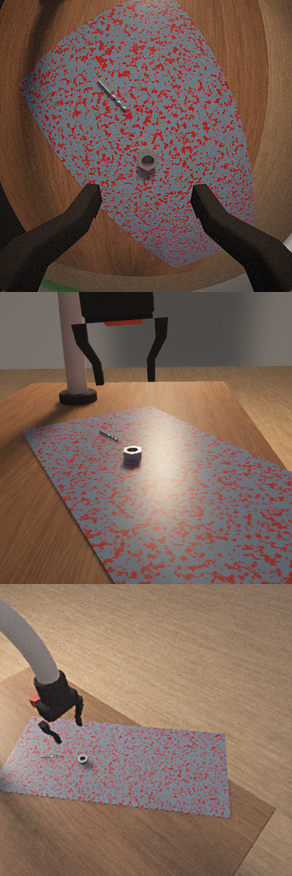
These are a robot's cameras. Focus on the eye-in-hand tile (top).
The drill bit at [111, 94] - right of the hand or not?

no

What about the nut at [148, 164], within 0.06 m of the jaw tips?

no

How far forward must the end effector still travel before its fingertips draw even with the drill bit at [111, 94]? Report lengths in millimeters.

Still 102 mm.

